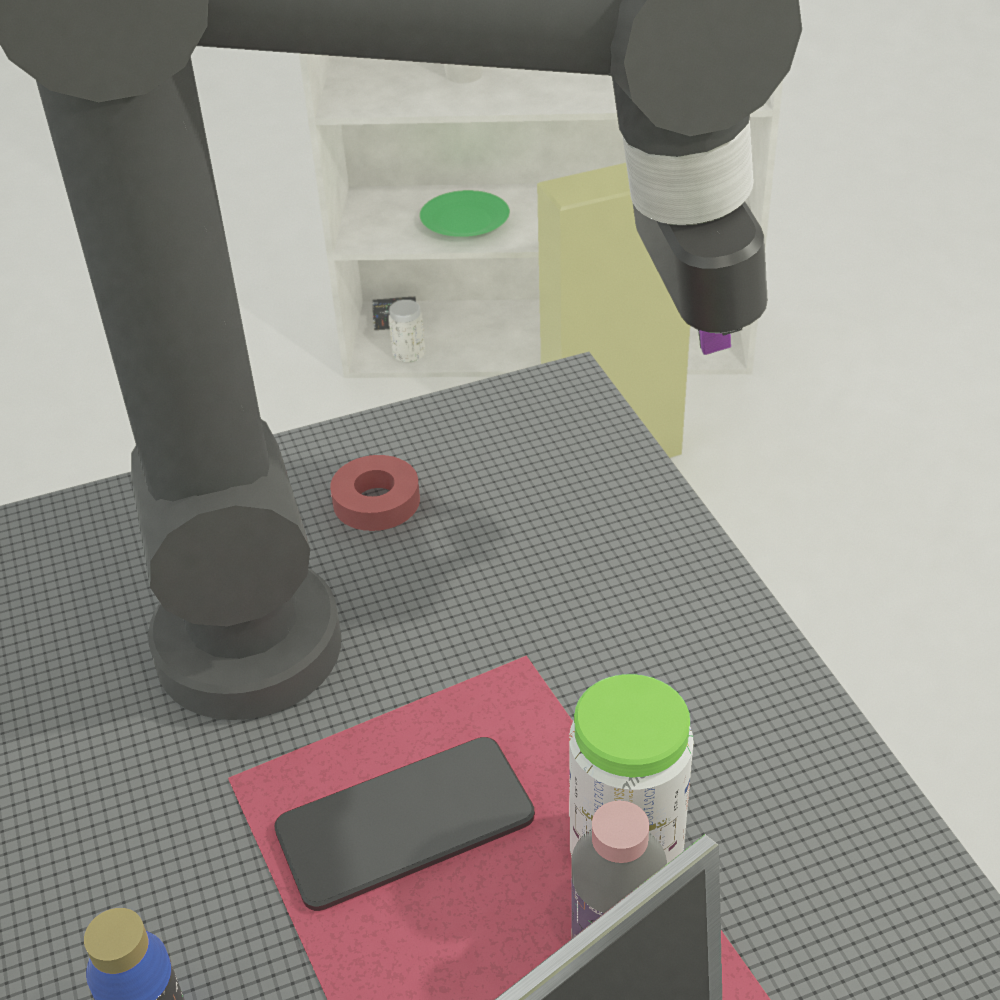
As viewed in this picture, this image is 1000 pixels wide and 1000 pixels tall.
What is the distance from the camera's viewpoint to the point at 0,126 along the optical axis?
3.494 metres

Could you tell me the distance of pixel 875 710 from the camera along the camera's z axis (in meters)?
2.006

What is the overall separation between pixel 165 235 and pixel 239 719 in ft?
1.171

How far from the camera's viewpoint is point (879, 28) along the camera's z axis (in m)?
3.737

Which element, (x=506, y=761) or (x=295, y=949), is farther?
(x=506, y=761)

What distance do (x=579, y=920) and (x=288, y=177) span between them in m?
2.718

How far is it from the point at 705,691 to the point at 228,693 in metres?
0.321

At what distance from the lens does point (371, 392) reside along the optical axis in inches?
102.94

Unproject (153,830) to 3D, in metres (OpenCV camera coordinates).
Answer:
(-0.219, 0.209, 0.878)

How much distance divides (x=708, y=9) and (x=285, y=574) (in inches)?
16.50

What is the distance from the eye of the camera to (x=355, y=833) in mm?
858

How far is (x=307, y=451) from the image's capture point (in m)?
1.153

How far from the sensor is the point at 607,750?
2.454ft

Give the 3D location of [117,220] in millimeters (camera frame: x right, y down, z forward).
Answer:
(-196, -144, 714)

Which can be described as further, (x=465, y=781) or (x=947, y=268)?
(x=947, y=268)

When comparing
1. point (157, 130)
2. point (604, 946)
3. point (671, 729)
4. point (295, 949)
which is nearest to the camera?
point (604, 946)

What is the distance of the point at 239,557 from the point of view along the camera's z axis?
85.7 centimetres
